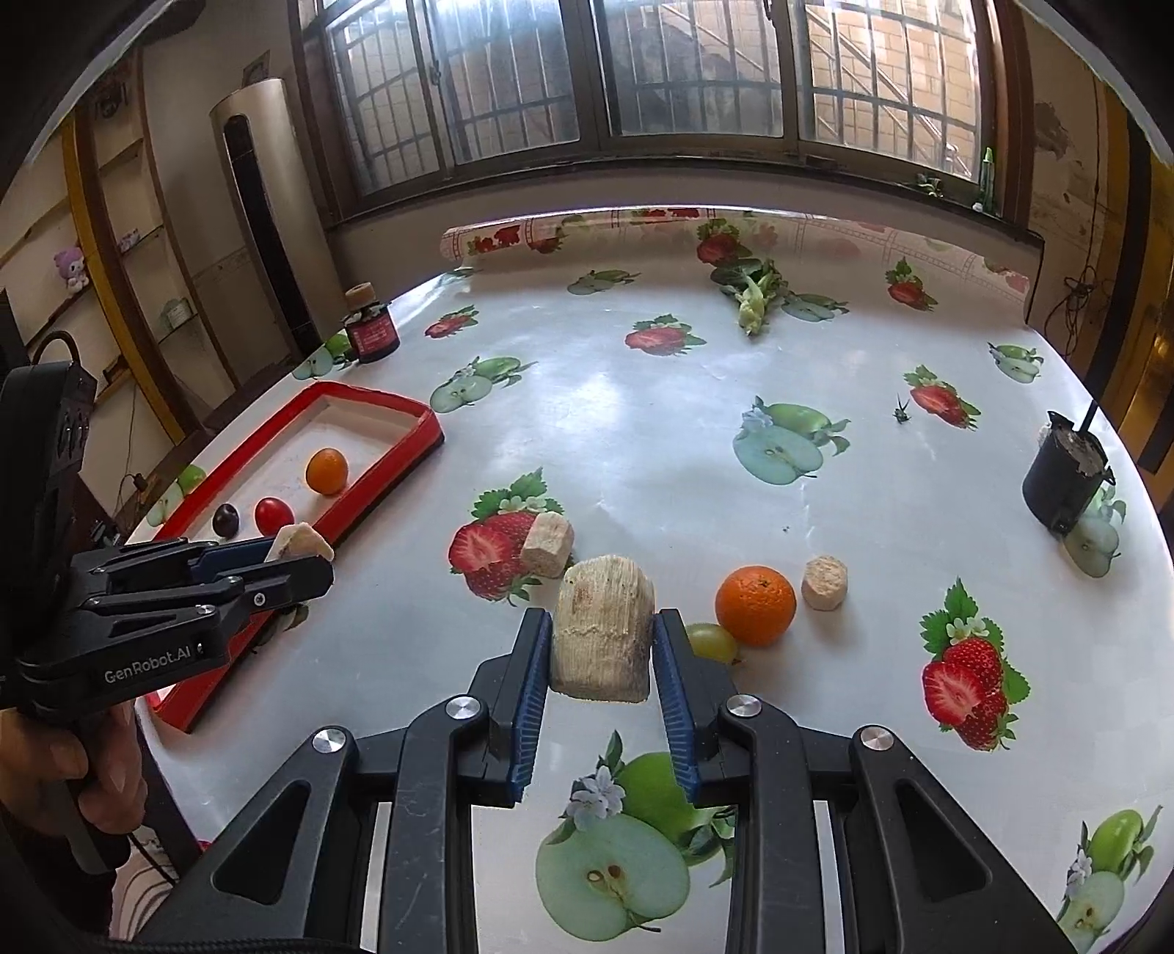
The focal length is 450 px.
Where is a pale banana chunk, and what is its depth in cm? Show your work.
Position in the image: (605, 607)
Edges: (598, 699), (606, 555)
Size in the image = √((606 - 598)² + (699 - 555)²) = 144 px
Actual size ≈ 3.9 cm
Depth = focal length · actual size / size in the image = 450 · 3.9 / 144 = 12.2 cm
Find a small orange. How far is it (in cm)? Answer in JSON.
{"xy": [756, 597], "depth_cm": 17.7}
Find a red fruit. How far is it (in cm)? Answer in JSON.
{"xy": [952, 687], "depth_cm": 15.4}
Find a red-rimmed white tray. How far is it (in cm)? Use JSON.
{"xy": [376, 428], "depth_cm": 35.5}
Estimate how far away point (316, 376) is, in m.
0.46
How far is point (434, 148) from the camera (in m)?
1.39
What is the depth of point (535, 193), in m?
1.24
